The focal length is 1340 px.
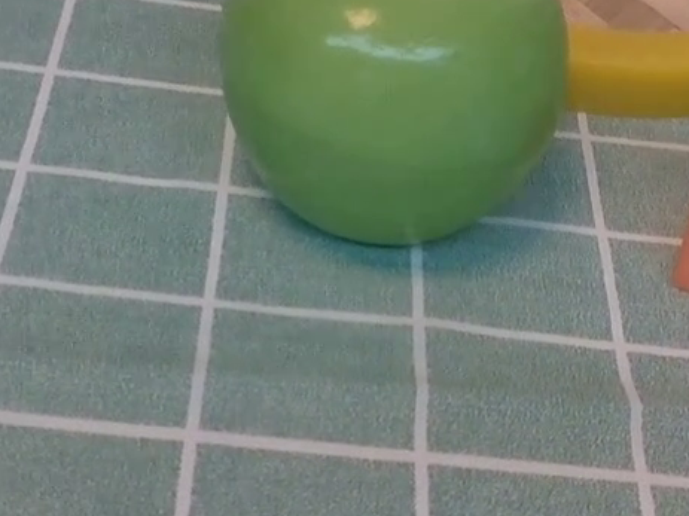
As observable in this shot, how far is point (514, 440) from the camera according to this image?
28.6 cm

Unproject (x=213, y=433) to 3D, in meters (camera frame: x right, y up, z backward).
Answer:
(-0.027, -0.036, -0.274)

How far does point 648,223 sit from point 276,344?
11.1 centimetres

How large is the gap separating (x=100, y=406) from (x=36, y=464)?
0.019 m

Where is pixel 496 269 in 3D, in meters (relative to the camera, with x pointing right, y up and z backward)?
(0.037, -0.003, -0.325)

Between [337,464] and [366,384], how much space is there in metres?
0.024

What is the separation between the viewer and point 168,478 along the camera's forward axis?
26.4cm

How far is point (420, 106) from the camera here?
0.285 m

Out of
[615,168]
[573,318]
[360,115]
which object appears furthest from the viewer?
[615,168]

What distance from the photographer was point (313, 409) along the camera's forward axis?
28.3cm

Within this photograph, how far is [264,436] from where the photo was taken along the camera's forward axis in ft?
0.905

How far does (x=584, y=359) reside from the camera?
30.8cm

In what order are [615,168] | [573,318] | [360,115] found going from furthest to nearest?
[615,168], [573,318], [360,115]

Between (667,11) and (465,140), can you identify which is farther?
(667,11)

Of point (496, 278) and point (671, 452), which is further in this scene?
point (496, 278)

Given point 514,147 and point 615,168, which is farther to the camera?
point 615,168

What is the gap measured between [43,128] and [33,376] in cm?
8.3

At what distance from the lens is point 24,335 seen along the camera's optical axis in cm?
28.6

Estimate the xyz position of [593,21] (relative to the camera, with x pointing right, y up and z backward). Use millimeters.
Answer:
(69, 66, -378)

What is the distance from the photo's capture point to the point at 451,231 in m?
0.316

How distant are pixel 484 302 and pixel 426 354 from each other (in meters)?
0.024

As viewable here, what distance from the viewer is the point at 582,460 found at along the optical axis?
0.934ft

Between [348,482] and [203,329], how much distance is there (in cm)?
5.0
